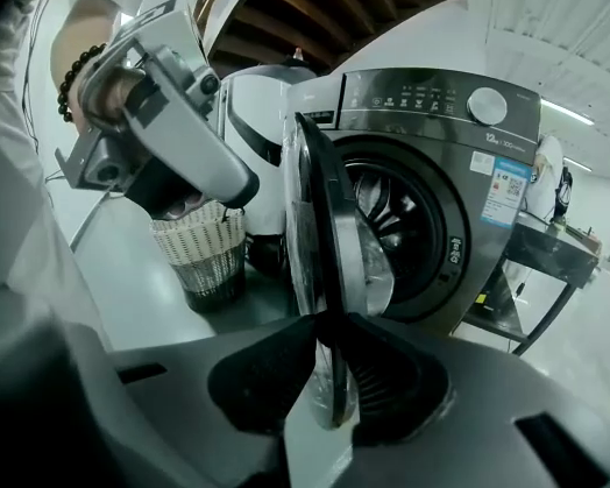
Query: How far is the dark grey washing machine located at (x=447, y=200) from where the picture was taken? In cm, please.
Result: about 24.7 cm
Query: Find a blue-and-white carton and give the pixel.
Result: not in this picture
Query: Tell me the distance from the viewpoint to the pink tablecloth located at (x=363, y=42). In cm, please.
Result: no pink tablecloth in view
